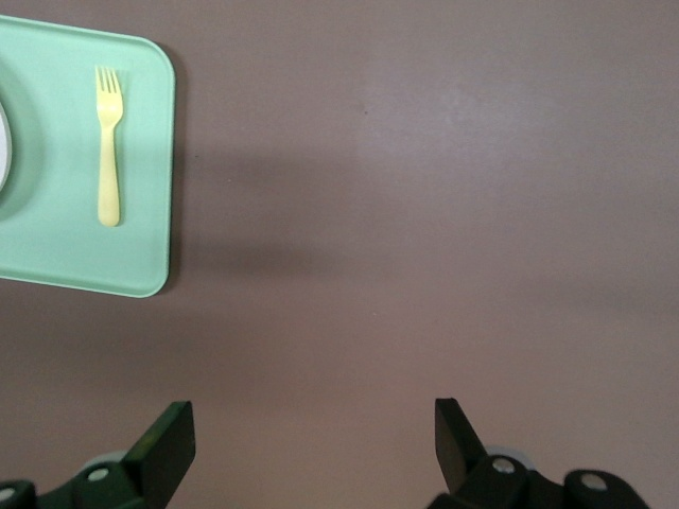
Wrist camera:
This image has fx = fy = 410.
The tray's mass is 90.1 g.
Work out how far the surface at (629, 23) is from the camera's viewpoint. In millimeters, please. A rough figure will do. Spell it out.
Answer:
three hundred seventy-seven millimetres
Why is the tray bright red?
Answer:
The tray is not red; it is light green.
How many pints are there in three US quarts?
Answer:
Six pints
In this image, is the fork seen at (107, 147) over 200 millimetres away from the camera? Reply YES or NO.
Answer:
YES
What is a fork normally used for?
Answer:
Picking up and eating food
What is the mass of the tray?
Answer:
The tray has a mass of 90.1 g.
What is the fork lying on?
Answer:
The fork is lying on the tray.
